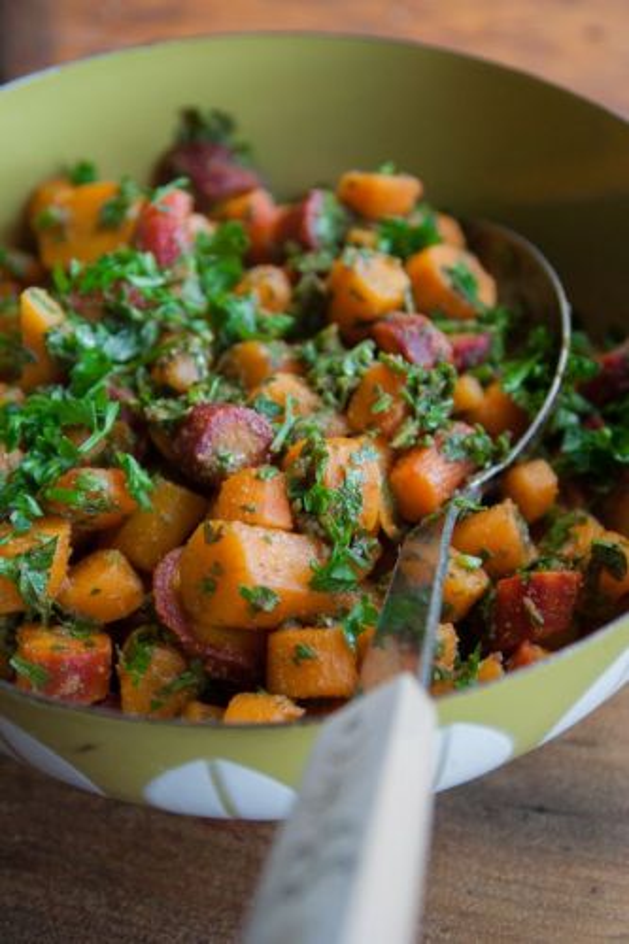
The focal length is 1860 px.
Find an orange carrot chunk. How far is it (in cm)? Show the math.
Pixel: (250, 576)
Endpoints: (180, 571), (333, 597)
Span in the image = √((333 − 180)² + (597 − 571)²) = 155 px
Real span ≈ 4.0 cm
Depth = focal length × real span / span in the image = 1860 × 4.0 / 155 = 48.0 cm
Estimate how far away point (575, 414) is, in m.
0.555
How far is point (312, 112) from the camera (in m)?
0.647
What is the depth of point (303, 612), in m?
0.486
